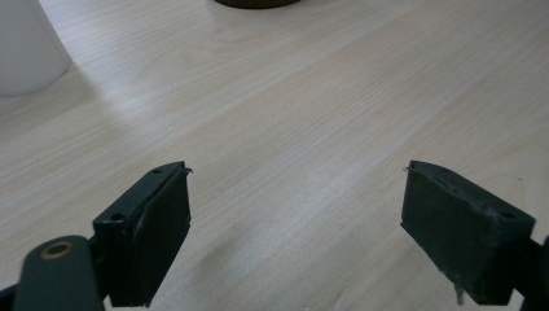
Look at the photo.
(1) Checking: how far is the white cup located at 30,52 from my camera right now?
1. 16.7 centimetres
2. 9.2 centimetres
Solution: 1. 16.7 centimetres
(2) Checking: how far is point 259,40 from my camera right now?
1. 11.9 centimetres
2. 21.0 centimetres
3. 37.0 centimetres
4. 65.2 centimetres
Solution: 2. 21.0 centimetres
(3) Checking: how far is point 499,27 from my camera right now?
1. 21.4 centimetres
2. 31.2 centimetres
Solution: 1. 21.4 centimetres
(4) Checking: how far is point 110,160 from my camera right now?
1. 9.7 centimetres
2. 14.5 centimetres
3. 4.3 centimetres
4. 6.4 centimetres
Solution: 2. 14.5 centimetres
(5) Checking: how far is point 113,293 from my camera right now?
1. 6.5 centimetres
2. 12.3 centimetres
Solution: 1. 6.5 centimetres
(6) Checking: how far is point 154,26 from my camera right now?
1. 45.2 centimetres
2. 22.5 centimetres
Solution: 2. 22.5 centimetres
